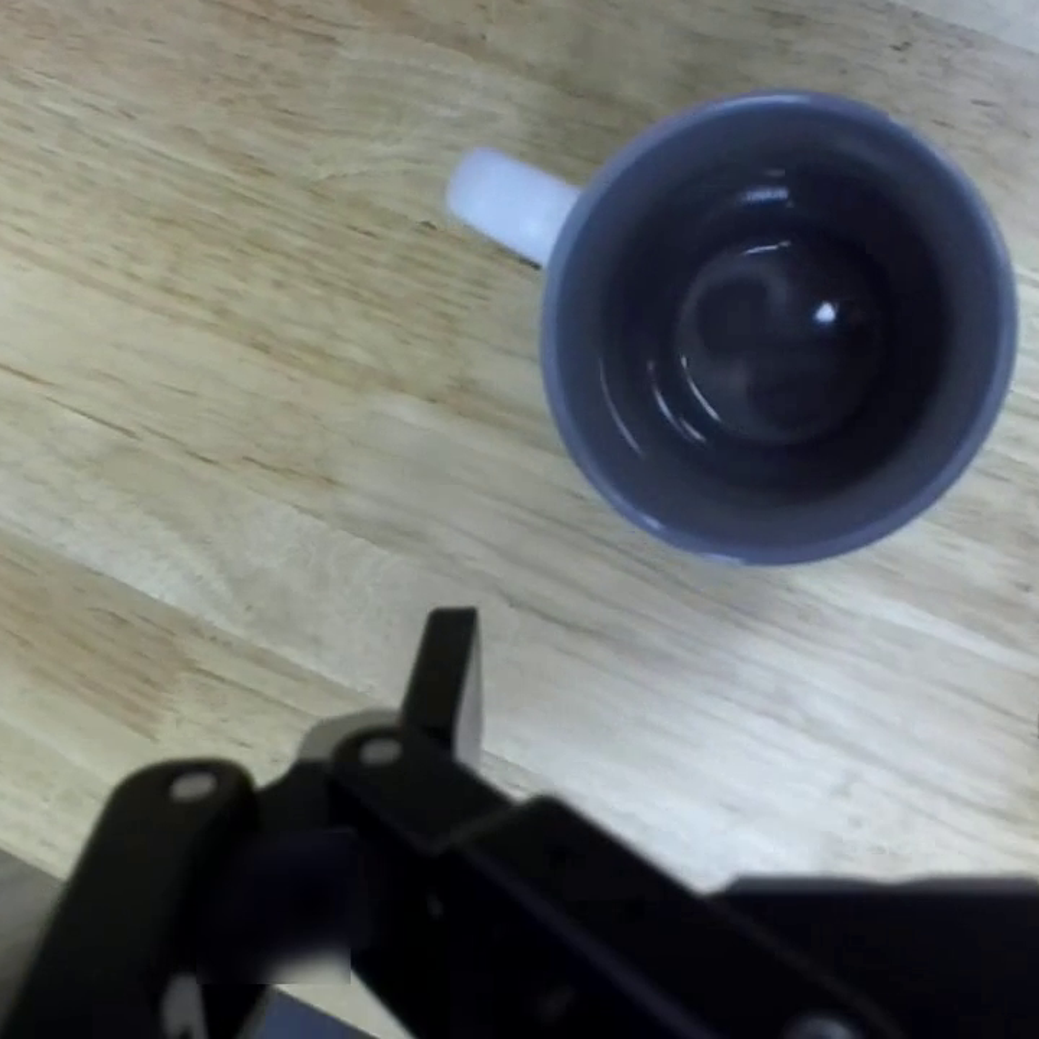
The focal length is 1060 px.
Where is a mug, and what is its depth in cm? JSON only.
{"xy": [774, 254], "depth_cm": 28.6}
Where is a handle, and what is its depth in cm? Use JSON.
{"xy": [511, 199], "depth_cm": 22.0}
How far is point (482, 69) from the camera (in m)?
0.317
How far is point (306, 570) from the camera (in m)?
0.358
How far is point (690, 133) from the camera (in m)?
0.184
